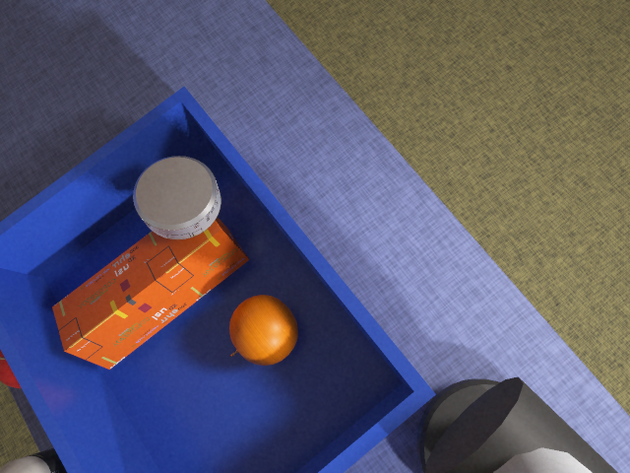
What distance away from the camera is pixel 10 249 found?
0.501m

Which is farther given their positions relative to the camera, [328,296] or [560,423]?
[328,296]

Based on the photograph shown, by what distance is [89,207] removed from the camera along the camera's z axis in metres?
0.531

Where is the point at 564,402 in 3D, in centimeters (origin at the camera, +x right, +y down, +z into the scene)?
(26.8, 17.8, 49.1)

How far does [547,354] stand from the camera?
0.504 metres

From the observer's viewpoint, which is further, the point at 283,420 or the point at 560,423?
the point at 283,420

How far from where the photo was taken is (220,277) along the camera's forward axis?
1.729 feet

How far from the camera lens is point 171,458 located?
1.686ft

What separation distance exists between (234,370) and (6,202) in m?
0.392

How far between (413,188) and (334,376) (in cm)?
24.5

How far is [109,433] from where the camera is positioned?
480 mm

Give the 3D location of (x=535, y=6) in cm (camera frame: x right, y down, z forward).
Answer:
(68.7, -71.7, 142.7)

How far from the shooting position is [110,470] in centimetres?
44.0

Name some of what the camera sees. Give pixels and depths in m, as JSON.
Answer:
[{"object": "box", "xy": [144, 293], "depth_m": 0.478}]

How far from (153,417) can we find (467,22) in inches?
56.33

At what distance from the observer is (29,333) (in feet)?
1.563

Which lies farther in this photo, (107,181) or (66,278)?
(66,278)

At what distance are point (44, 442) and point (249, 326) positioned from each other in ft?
0.982
